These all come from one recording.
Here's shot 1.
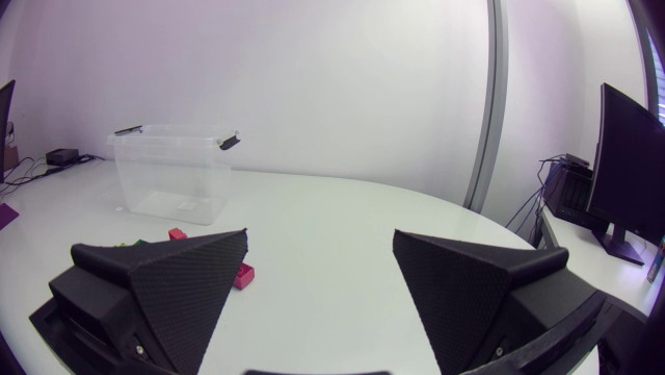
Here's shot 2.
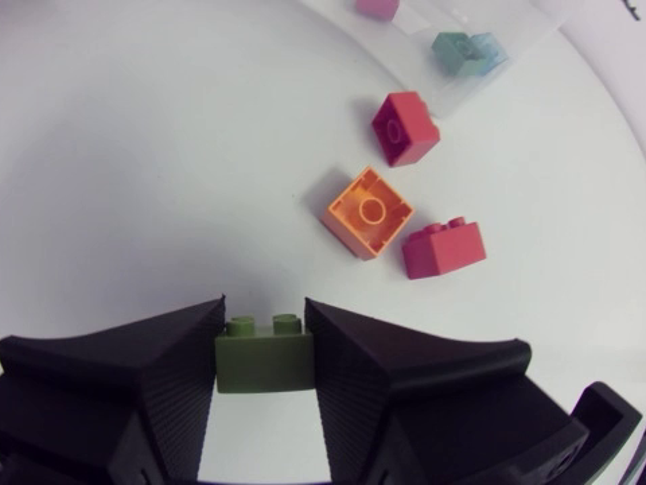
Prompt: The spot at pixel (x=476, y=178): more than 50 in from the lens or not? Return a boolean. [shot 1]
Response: False

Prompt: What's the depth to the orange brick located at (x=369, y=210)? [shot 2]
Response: 5.8 in

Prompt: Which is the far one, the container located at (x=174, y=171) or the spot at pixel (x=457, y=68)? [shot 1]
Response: The spot at pixel (x=457, y=68)

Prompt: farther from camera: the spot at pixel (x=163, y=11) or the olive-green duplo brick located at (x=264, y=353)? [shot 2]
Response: The spot at pixel (x=163, y=11)

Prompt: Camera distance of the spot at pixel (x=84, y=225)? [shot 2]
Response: 5.2 in

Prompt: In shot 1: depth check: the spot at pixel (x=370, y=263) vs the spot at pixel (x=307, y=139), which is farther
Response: The spot at pixel (x=307, y=139)

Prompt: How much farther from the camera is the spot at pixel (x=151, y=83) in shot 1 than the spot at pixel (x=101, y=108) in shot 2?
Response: 20.5 in

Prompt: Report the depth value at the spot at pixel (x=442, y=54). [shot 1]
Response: 28.2 in

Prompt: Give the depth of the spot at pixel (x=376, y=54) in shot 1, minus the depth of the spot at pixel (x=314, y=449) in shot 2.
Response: 22.6 in

